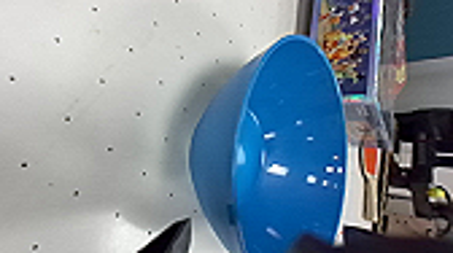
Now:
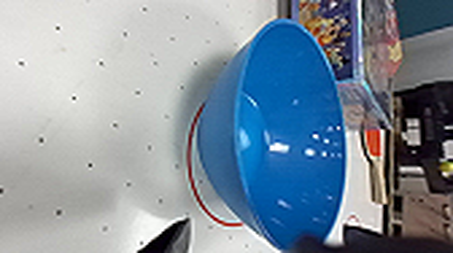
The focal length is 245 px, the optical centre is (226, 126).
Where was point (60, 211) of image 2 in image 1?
[77, 192]
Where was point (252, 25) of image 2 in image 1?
[272, 31]
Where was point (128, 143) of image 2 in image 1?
[146, 133]
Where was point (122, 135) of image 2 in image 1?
[142, 124]
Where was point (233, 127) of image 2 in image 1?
moved
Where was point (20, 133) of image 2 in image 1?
[48, 109]
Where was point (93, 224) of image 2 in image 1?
[105, 209]
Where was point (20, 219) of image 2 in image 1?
[38, 195]
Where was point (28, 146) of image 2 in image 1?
[55, 123]
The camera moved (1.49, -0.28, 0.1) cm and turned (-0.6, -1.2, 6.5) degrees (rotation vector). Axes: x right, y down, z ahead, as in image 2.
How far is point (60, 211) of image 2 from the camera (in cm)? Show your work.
Same point in image 1: (77, 192)
Lens distortion: small
With the camera's turn undone = (77, 192) rotated by (0.6, 1.2, -6.5) degrees = (92, 204)
Disparity in x = 92 - 60 = 32 px
Pixels from centre = 92 - 226 = -134 px
Depth = (focal length * move right - pixels from centre * move ahead) / disparity = (245 * 1.49 - (-134) * 0.1) / 32 = (365.05 - (-13.4)) / 32 = 378.45 / 32 = 11.8 cm
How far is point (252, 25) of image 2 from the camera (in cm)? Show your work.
Same point in image 1: (272, 31)
Lens distortion: small
With the camera's turn undone = (272, 31) rotated by (0.6, 1.2, -6.5) degrees = (266, 23)
Disparity in x = 266 - 252 = 14 px
Pixels from centre = 266 - 226 = 40 px
Depth = (focal length * move right - pixels from centre * move ahead) / disparity = (245 * 1.49 - 40 * 0.1) / 14 = (365.05 - 4) / 14 = 361.05 / 14 = 25.8 cm
